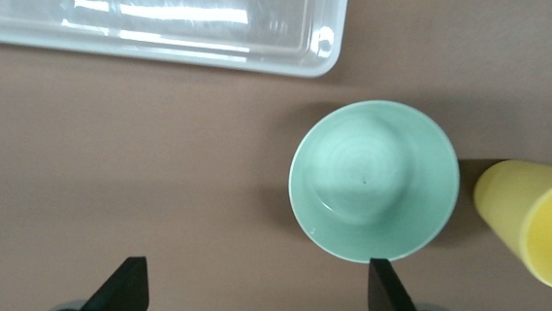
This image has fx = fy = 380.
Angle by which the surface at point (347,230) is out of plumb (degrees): 18
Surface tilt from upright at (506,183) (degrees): 7
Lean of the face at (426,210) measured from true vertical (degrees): 19
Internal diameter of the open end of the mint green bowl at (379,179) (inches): 4
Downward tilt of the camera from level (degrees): 76
